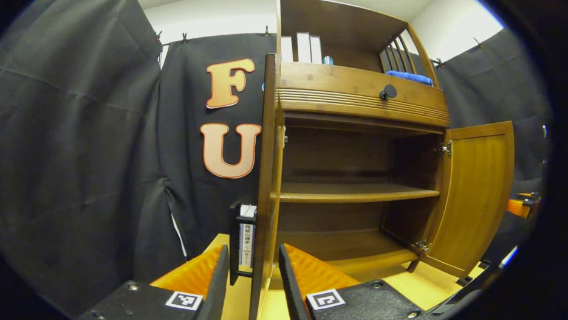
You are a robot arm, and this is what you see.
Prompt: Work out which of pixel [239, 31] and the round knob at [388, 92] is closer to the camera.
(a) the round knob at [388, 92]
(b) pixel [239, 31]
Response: a

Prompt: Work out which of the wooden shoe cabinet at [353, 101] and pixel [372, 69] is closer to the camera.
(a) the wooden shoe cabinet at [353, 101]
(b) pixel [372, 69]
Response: a

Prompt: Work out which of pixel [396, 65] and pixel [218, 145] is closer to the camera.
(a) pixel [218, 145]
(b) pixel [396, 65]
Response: b

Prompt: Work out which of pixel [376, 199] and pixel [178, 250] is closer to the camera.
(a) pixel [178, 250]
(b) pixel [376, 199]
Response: b

